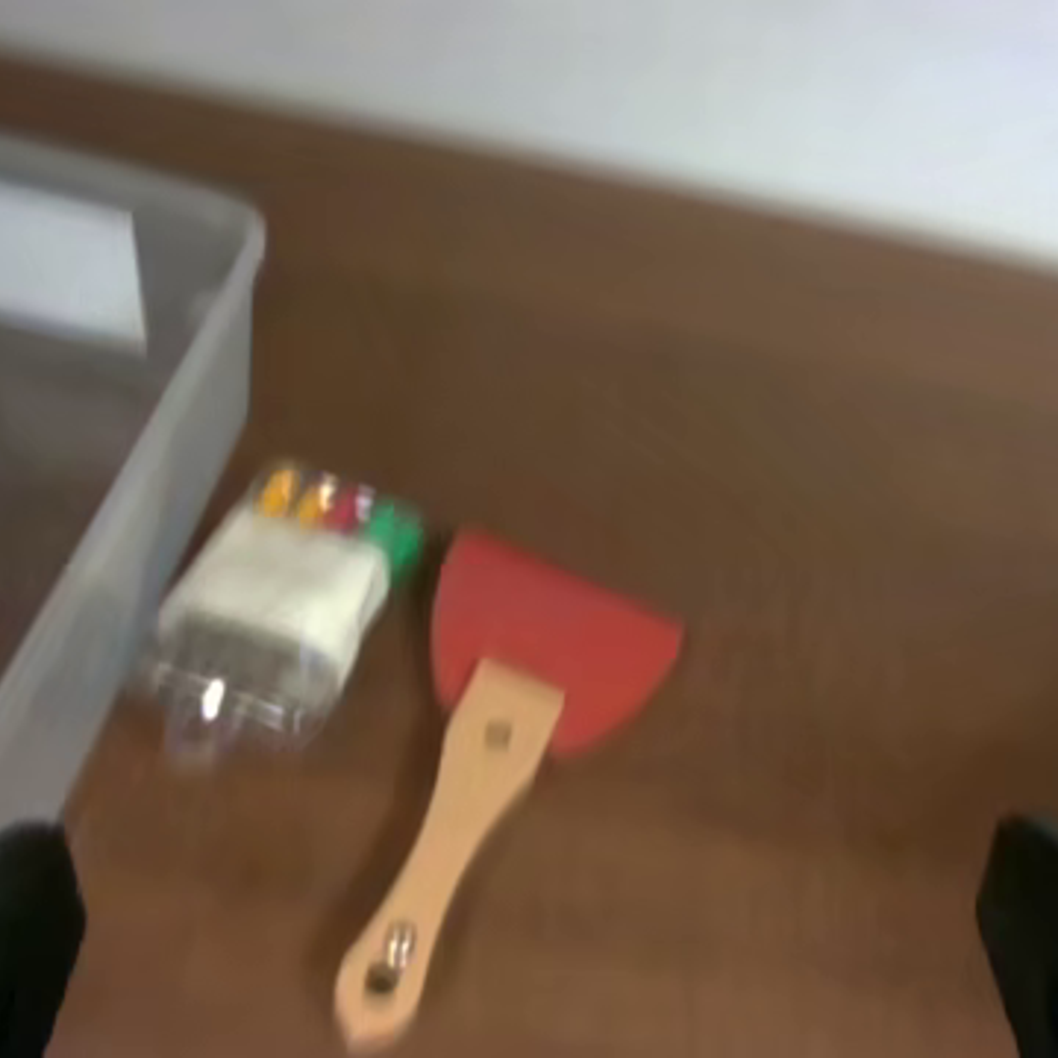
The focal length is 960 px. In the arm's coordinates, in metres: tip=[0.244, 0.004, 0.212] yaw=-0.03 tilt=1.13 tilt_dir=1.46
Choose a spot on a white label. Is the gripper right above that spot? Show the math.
White label: pixel (42, 248)
Where the gripper would land: below the picture
Gap right in the picture: about -0.175 m
Gap up in the picture: about 0.290 m
Picture right, in the arm's axes = (cos(yaw), sin(yaw)) = (cos(-0.03), sin(-0.03)) = (1.000, -0.030)
Picture up, in the arm's axes = (-sin(yaw), cos(yaw)) = (0.030, 1.000)
Move = gap right * picture right + gap up * picture up = -0.175 * (1.000, -0.030) + 0.290 * (0.030, 1.000) = (-0.166, 0.295) m
Goal = tip + move = (0.244, 0.004) + (-0.166, 0.295) = (0.078, 0.299) m
Length of the move = sqrt((-0.166)^2 + 0.295^2) = 0.338 m
Lined up (within 0.02 m)? 0.338 >= 0.02, so no
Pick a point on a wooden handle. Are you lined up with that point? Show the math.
Wooden handle: pixel (498, 733)
Where the gripper would land: below the picture
Gap right in the picture: about 0.022 m
Gap up in the picture: about 0.121 m
Picture right, in the arm's axes = (cos(yaw), sin(yaw)) = (cos(-0.03), sin(-0.03)) = (1.000, -0.030)
Picture up, in the arm's axes = (-sin(yaw), cos(yaw)) = (0.030, 1.000)
Move = gap right * picture right + gap up * picture up = 0.022 * (1.000, -0.030) + 0.121 * (0.030, 1.000) = (0.026, 0.120) m
Goal = tip + move = (0.244, 0.004) + (0.026, 0.120) = (0.270, 0.124) m
Length of the move = sqrt(0.026^2 + 0.120^2) = 0.123 m
Lined up (within 0.02 m)? 0.123 >= 0.02, so no
